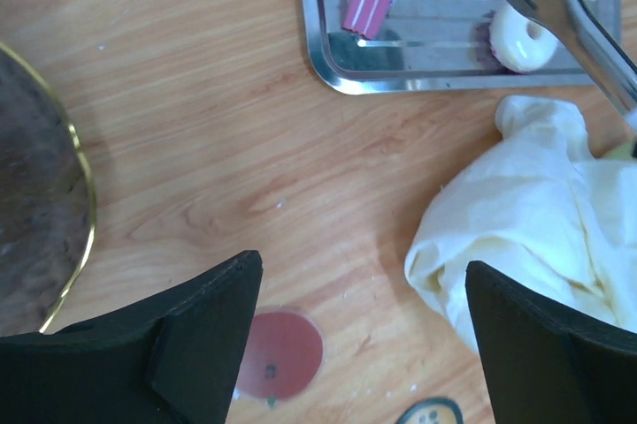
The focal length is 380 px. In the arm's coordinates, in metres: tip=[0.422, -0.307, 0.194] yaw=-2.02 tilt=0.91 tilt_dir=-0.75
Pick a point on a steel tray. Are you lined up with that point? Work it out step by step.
Steel tray: at (426, 55)
Where the gripper would land if lowered vertically: (289, 234)
Gap right in the picture ≈ 0.120 m
Gap up in the picture ≈ 0.161 m
Picture right, in the arm's axes = (cos(yaw), sin(yaw)) = (cos(-2.02), sin(-2.02)) = (-0.434, -0.901)
Picture up, in the arm's axes = (-sin(yaw), cos(yaw)) = (0.901, -0.434)
Move = gap right × picture right + gap up × picture up = 0.120 × (-0.434, -0.901) + 0.161 × (0.901, -0.434) = (0.093, -0.178) m
Target = tip + move = (0.422, -0.307) + (0.093, -0.178) = (0.515, -0.485) m
Distance to move = √(0.093² + (-0.178)²) = 0.201 m
Lined up (within 0.02 m)? 0.201 ≥ 0.02, so no
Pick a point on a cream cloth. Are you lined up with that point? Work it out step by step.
Cream cloth: at (567, 216)
Where the gripper would land if lowered vertically: (289, 234)
Gap right in the picture ≈ 0.206 m
Gap up in the picture ≈ 0.017 m
Picture right, in the arm's axes = (cos(yaw), sin(yaw)) = (cos(-2.02), sin(-2.02)) = (-0.434, -0.901)
Picture up, in the arm's axes = (-sin(yaw), cos(yaw)) = (0.901, -0.434)
Move = gap right × picture right + gap up × picture up = 0.206 × (-0.434, -0.901) + 0.017 × (0.901, -0.434) = (-0.074, -0.193) m
Target = tip + move = (0.422, -0.307) + (-0.074, -0.193) = (0.348, -0.500) m
Distance to move = √((-0.074)² + (-0.193)²) = 0.207 m
Lined up (within 0.02 m)? 0.207 ≥ 0.02, so no
